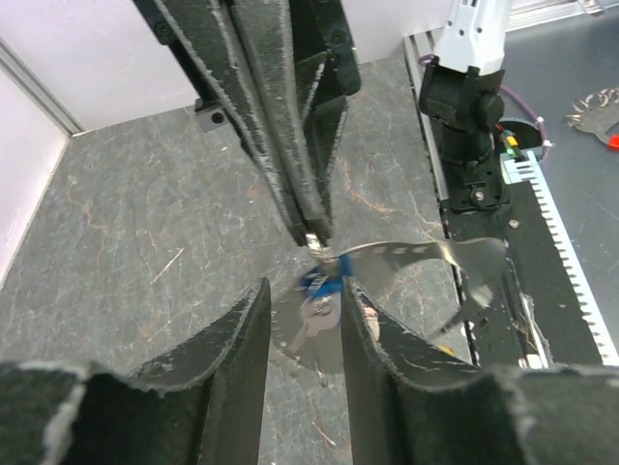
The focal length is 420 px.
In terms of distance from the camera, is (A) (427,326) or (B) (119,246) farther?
(B) (119,246)

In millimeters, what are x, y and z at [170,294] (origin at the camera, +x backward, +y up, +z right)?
(-579, -85, -193)

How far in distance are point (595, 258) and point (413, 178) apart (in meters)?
0.234

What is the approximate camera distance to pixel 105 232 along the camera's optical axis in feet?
2.259

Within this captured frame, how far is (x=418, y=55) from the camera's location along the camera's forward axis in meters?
0.722

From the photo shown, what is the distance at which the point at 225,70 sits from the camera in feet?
0.434

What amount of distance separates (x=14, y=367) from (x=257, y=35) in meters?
0.120

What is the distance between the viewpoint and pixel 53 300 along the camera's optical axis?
2.078ft

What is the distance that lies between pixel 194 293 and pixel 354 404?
493mm

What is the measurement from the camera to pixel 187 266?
0.599 metres

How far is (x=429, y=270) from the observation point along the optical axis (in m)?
0.496

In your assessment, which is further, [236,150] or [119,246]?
[236,150]

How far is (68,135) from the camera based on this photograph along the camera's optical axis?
0.897 metres

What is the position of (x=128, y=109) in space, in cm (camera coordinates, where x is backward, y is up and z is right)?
(-88.8, 26.1, -38.7)

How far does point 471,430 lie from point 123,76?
933mm

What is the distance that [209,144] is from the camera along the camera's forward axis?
74.3cm

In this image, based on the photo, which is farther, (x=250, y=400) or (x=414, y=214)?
(x=414, y=214)

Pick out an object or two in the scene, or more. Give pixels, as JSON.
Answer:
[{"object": "keyring", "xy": [415, 254]}, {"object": "blue key", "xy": [318, 284]}]
